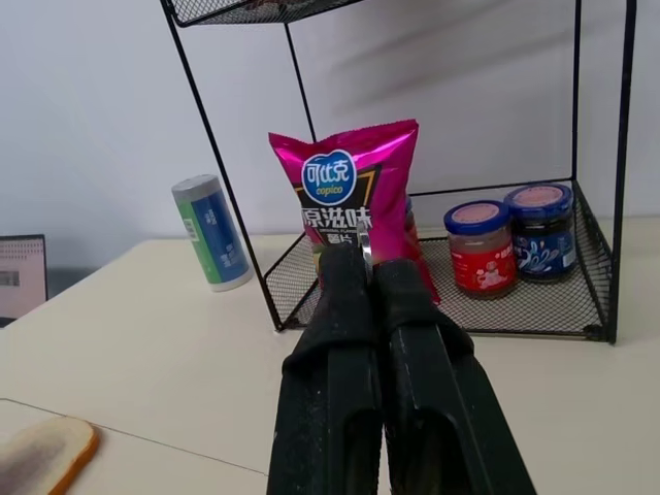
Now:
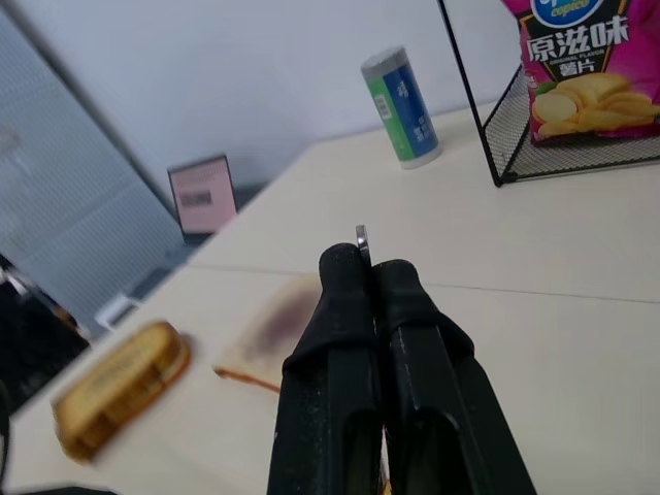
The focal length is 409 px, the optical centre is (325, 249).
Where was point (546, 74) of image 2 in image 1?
[318, 238]
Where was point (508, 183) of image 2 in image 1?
[290, 329]
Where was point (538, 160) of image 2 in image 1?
hidden
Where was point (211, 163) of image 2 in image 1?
[27, 240]
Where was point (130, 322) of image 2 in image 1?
out of view
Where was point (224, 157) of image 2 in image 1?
[42, 236]
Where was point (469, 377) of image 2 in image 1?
on the gripper
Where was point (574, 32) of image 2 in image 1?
[334, 211]
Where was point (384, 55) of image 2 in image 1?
[197, 180]
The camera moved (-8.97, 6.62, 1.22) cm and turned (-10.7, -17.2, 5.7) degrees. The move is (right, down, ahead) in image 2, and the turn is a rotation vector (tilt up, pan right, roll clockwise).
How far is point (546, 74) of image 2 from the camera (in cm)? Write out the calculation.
In image 1: (318, 238)
Lens distortion: small
With the camera's turn undone = (318, 238) rotated by (10.7, 17.2, -5.7) degrees = (440, 152)
Shift in x = 440 − 546 = -106 px
Pixels from centre = 440 − 325 = 115 px
Depth = (focal length × move right − pixels from centre × move ahead) ÷ shift = (409 × (-8.97) − 115 × 1.22) ÷ (-106) = (-3668.73 − 140.3) ÷ (-106) = -3809.03 ÷ (-106) = 35.9 cm
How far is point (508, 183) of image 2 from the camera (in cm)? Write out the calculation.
In image 1: (290, 329)
Lens distortion: small
With the camera's turn undone = (290, 329) rotated by (10.7, 17.2, -5.7) degrees = (418, 249)
Shift in x = 418 − 508 = -90 px
Pixels from centre = 418 − 325 = 93 px
Depth = (focal length × move right − pixels from centre × move ahead) ÷ shift = (409 × (-8.97) − 93 × 1.22) ÷ (-90) = (-3668.73 − 113.46) ÷ (-90) = -3782.19 ÷ (-90) = 42.0 cm
